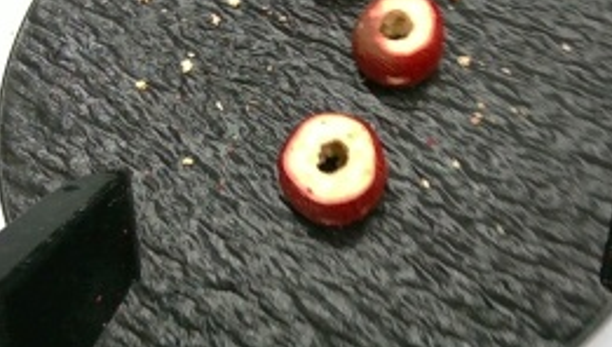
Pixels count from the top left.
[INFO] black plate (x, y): column 531, row 315
